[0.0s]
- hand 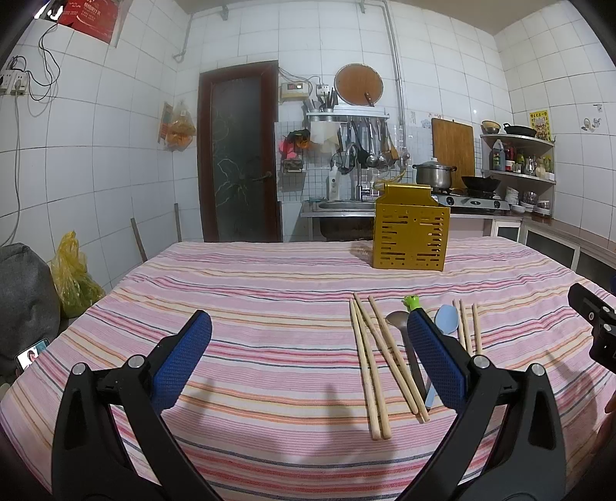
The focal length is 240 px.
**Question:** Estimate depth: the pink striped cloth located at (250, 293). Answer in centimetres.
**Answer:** 36.5cm

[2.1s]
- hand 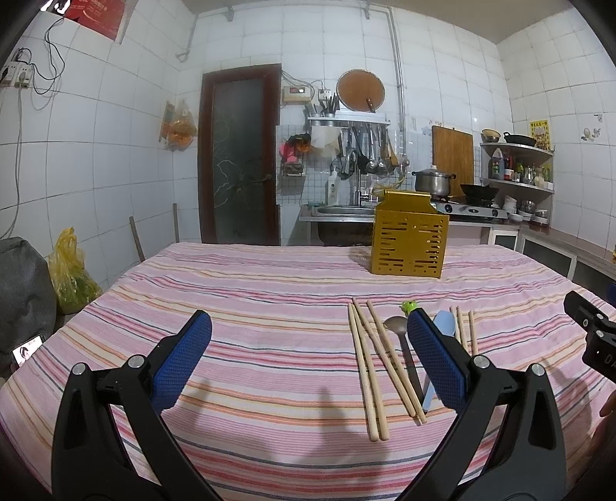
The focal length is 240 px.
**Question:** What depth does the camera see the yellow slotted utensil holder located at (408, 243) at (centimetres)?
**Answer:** 43.6cm

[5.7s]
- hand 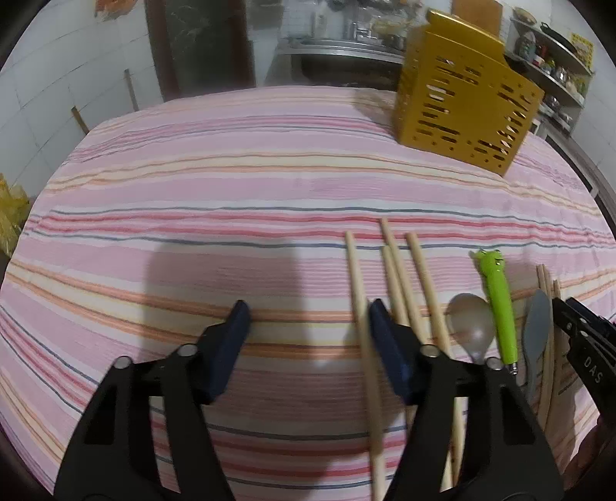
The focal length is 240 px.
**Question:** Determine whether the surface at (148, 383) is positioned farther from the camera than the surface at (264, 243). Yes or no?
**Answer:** no

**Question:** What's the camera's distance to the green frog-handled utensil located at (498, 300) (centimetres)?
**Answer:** 11.1cm

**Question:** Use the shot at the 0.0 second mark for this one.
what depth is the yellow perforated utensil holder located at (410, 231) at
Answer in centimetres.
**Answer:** 42.6cm

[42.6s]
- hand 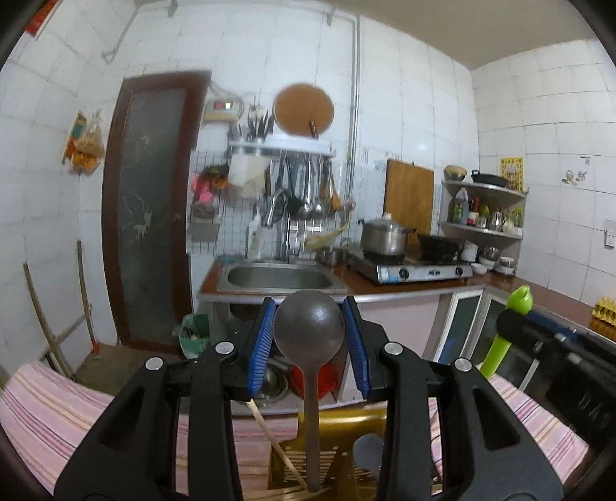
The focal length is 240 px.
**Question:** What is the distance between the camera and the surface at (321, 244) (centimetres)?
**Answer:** 138.8cm

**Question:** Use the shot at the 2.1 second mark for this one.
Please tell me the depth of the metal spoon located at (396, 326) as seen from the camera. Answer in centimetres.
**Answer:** 28.1cm

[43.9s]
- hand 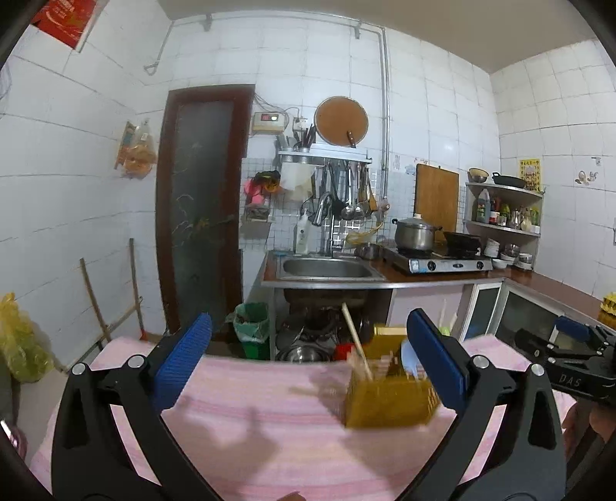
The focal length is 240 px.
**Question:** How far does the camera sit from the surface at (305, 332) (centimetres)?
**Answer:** 139.2cm

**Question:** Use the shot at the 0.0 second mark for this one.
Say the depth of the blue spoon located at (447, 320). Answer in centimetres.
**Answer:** 25.7cm

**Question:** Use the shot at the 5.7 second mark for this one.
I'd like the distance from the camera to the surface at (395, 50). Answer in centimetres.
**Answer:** 83.3cm

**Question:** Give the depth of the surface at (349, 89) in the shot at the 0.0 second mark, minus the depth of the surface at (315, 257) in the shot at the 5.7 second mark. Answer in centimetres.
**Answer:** 133.0cm

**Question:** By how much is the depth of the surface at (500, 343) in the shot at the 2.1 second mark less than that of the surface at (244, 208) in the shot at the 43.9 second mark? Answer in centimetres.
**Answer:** 119.4cm

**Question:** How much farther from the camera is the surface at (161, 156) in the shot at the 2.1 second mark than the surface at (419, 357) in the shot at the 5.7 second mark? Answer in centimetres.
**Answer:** 139.6cm

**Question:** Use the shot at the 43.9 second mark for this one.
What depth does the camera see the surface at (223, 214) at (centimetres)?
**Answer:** 149.4cm

